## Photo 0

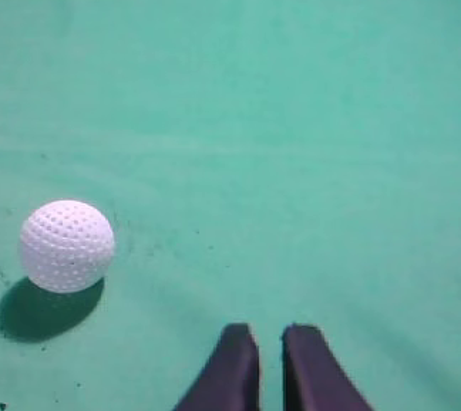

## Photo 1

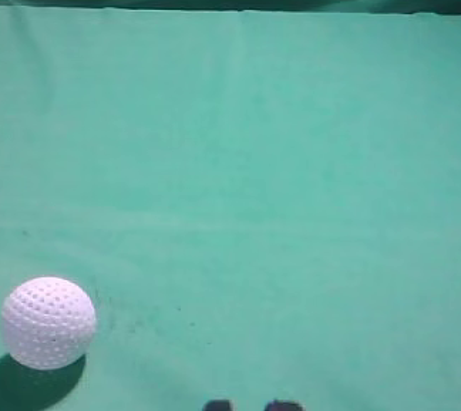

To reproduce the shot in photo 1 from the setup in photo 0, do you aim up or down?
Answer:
up
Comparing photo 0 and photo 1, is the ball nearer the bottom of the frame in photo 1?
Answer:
yes
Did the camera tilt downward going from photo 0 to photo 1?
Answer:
no
